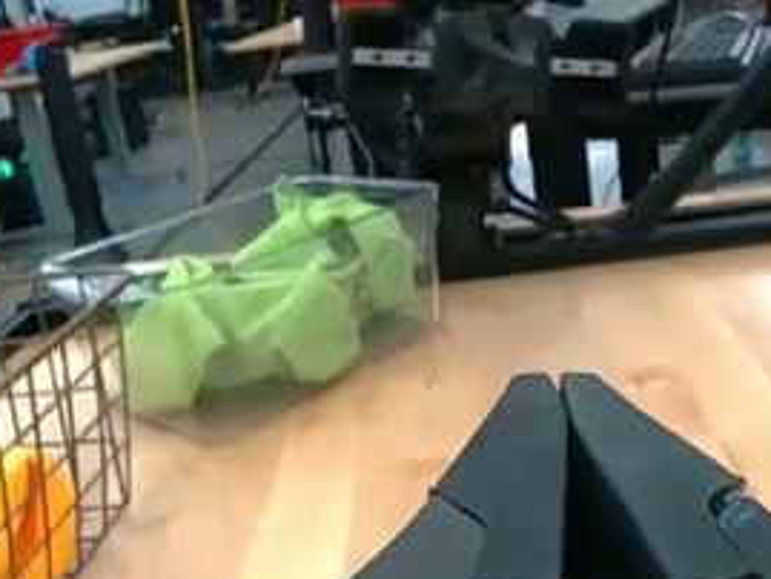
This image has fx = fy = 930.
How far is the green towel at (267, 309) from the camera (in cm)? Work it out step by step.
Actual span ≈ 20.9 cm
Opposite edges: (130, 405), (396, 220)
Span in the image = √((396 − 130)² + (405 − 220)²) = 324 px
Depth = focal length × actual span / span in the image = 930 × 20.9 / 324 = 60.0 cm
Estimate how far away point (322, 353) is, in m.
0.600
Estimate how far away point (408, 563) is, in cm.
6.5
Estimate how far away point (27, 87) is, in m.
4.615
